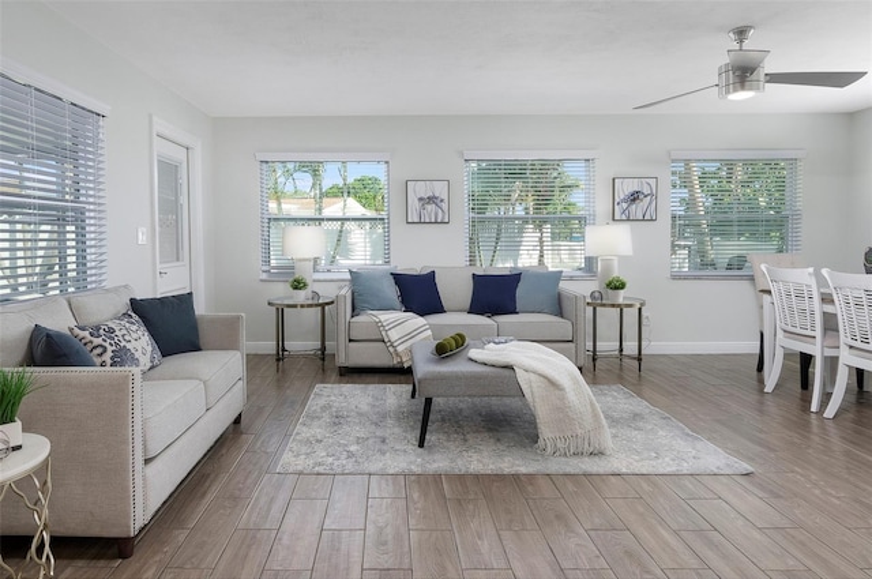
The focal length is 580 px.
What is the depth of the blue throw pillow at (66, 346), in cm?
225.6
